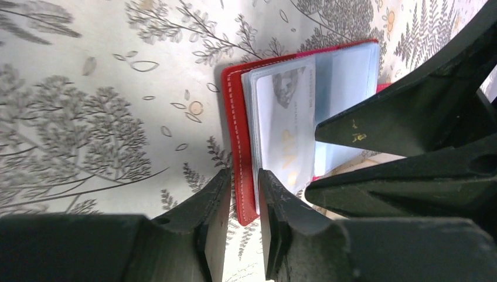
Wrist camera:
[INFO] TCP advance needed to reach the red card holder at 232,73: 3.2cm.
